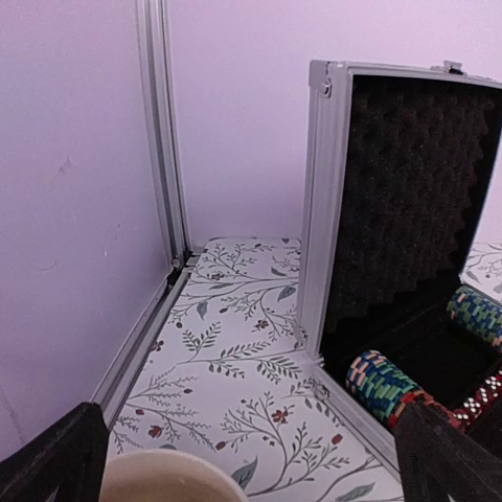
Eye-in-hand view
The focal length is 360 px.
Input: my fingertips and the case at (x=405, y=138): how far apart? In cm, please.
Output: 19.7 centimeters
